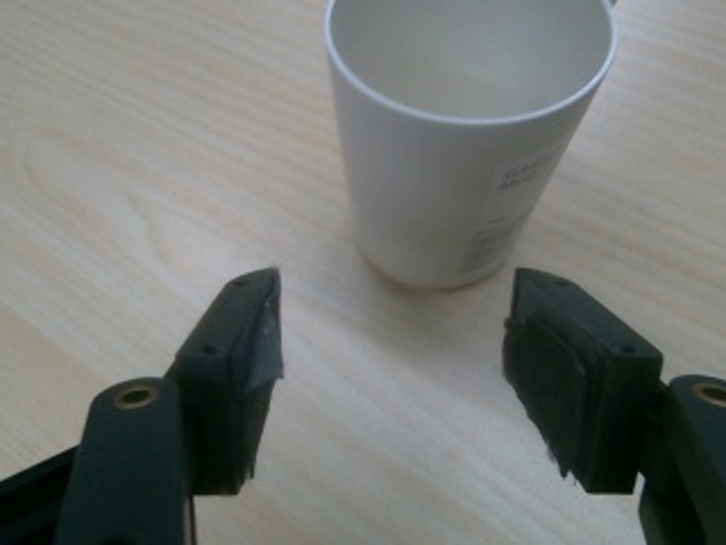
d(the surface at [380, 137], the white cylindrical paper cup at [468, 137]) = 25 mm
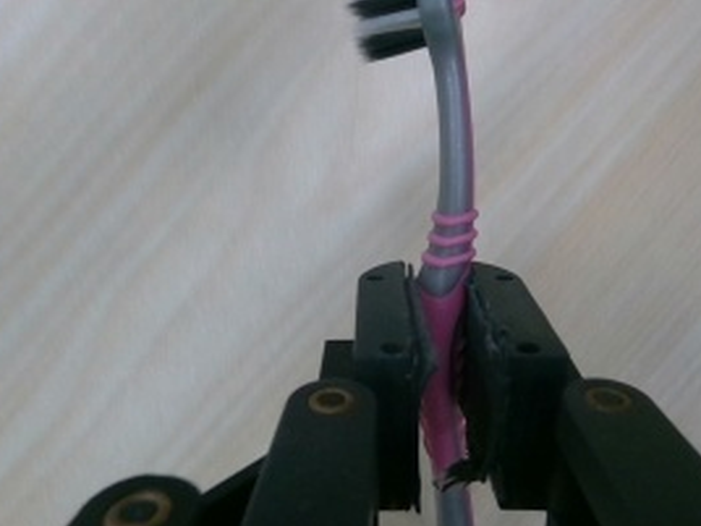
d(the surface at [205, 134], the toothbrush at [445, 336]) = 100 mm
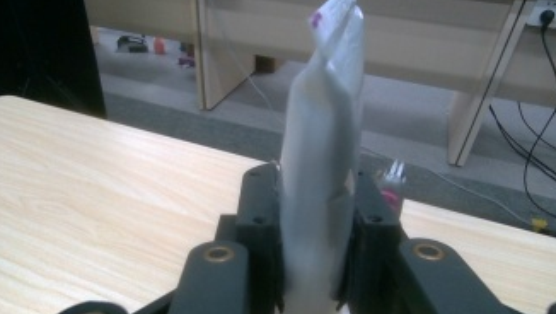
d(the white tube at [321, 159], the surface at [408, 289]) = 28 mm
